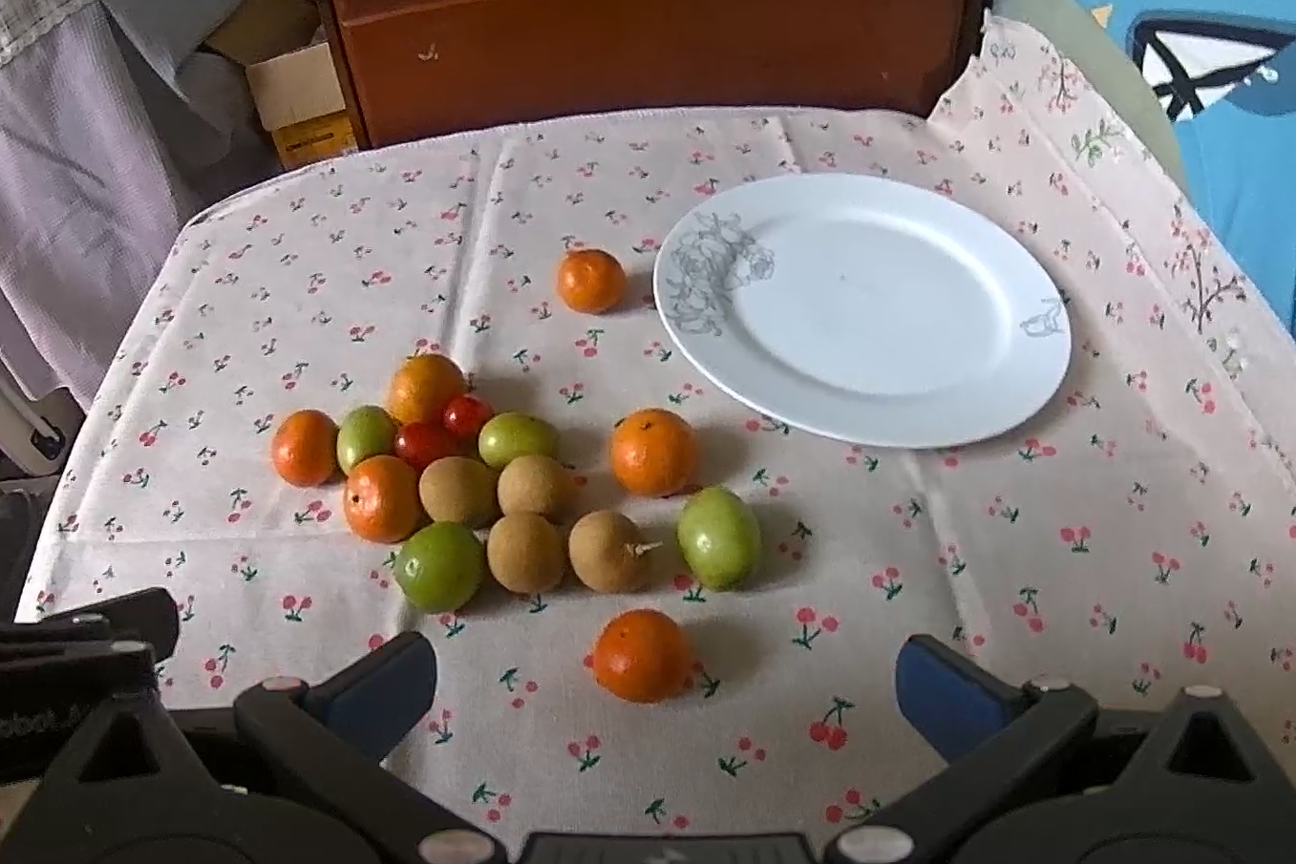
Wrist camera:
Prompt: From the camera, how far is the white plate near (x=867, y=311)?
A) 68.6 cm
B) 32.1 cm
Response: B

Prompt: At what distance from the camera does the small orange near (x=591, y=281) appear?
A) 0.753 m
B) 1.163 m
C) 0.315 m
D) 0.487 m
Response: C

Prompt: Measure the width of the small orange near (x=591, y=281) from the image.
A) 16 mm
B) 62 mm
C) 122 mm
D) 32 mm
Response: D

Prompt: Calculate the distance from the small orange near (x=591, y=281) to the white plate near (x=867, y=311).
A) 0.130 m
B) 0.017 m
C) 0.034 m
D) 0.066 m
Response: A

